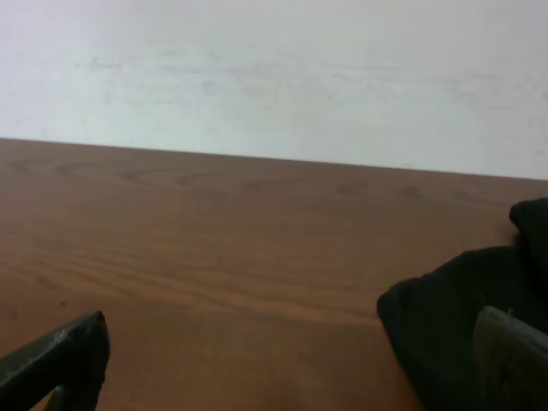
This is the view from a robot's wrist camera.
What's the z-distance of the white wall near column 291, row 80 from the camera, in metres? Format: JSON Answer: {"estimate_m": 0.547}
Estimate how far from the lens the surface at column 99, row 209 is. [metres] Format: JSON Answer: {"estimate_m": 0.486}
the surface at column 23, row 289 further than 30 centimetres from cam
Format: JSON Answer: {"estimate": true}
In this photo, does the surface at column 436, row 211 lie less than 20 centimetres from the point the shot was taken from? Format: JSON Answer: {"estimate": false}
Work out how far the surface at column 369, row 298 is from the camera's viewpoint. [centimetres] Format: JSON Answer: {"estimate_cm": 34.4}
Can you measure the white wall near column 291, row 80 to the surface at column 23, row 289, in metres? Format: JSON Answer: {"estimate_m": 0.419}
